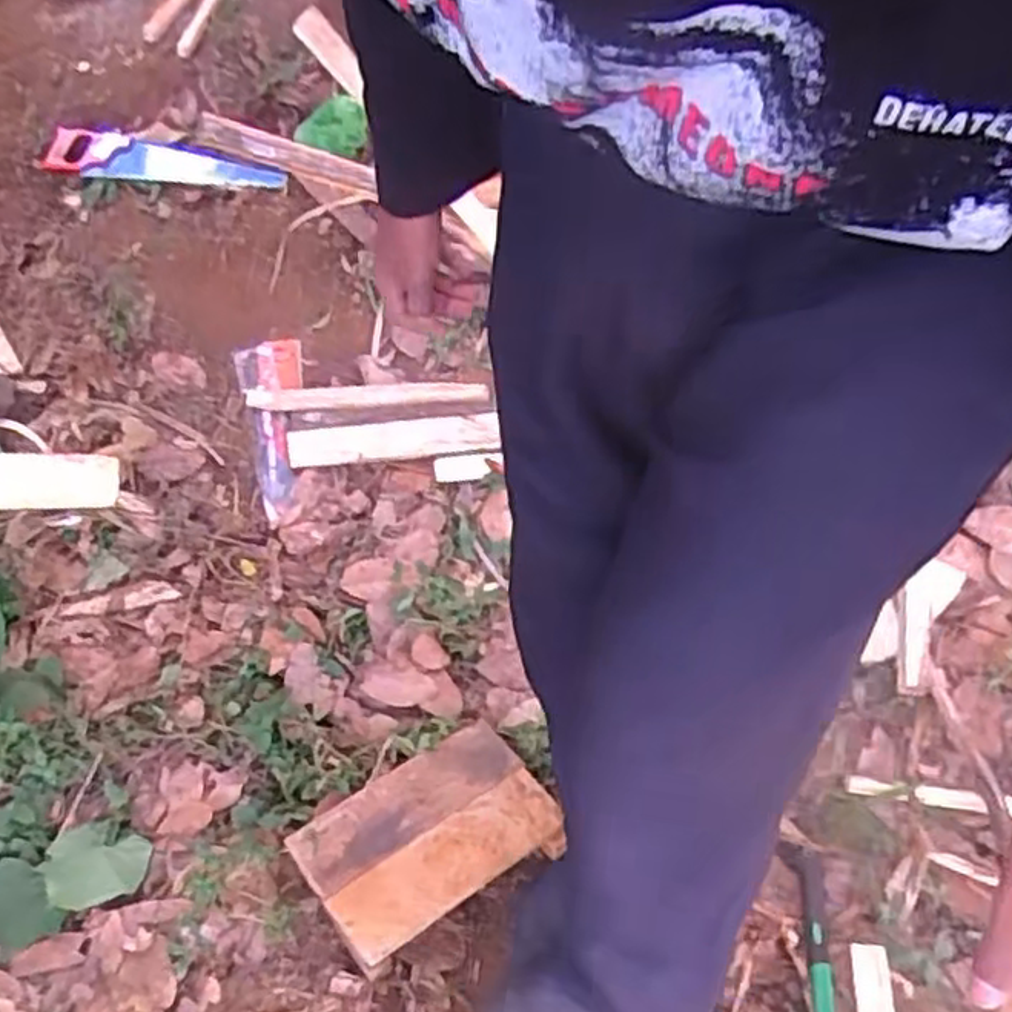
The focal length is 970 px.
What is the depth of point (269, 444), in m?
1.528
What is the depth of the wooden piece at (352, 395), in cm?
155.2
